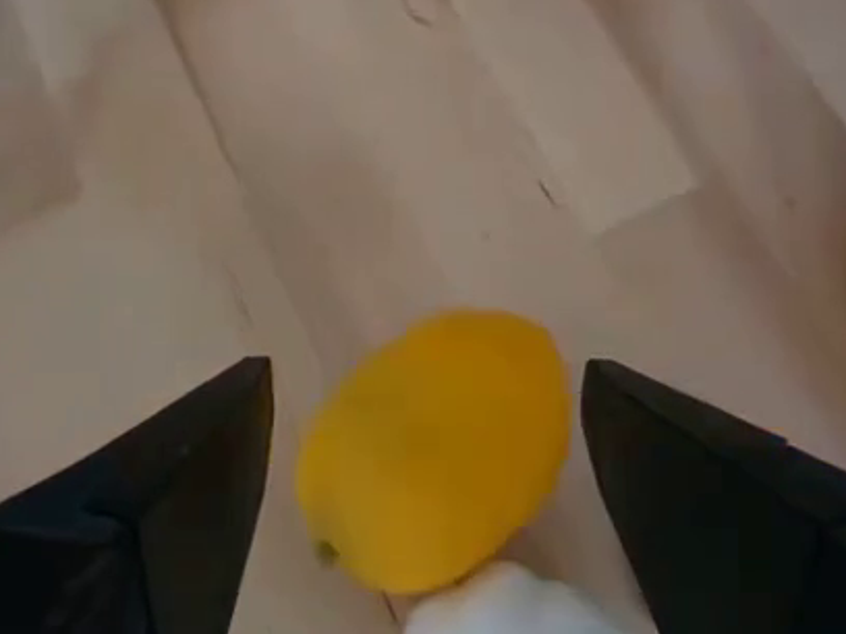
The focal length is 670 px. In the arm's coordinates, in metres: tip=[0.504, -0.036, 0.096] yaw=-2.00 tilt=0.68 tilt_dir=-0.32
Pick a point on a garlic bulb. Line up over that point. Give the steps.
Garlic bulb: at (509, 610)
Where the gripper would land: (441, 421)
Error right in the picture ≈ 0.014 m
Error up in the picture ≈ -0.040 m
Picture right, in the arm's axes = (cos(yaw), sin(yaw)) = (cos(-2.00), sin(-2.00)) = (-0.416, -0.909)
Picture up, in the arm's axes = (-sin(yaw), cos(yaw)) = (0.909, -0.416)
Move = error right * picture right + error up * picture up = 0.014 * (-0.416, -0.909) + (-0.040) * (0.909, -0.416) = (-0.042, 0.004) m
New position = tip + move = (0.504, -0.036) + (-0.042, 0.004) = (0.462, -0.032) m
Distance to move = sqrt((-0.042)^2 + 0.004^2) = 0.042 m
Lined up already (within 0.02 m)? 0.042 >= 0.02, so no
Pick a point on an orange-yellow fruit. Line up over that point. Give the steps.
Orange-yellow fruit: at (436, 444)
Where the gripper would land: (441, 421)
Error right in the picture ≈ -0.001 m
Error up in the picture ≈ -0.005 m
Picture right, in the arm's axes = (cos(yaw), sin(yaw)) = (cos(-2.00), sin(-2.00)) = (-0.416, -0.909)
Picture up, in the arm's axes = (-sin(yaw), cos(yaw)) = (0.909, -0.416)
Move = error right * picture right + error up * picture up = -0.001 * (-0.416, -0.909) + (-0.005) * (0.909, -0.416) = (-0.004, 0.003) m
New position = tip + move = (0.504, -0.036) + (-0.004, 0.003) = (0.500, -0.033) m
Distance to move = sqrt((-0.004)^2 + 0.003^2) = 0.005 m
Lined up already (within 0.02 m)? 0.005 < 0.02, so yes
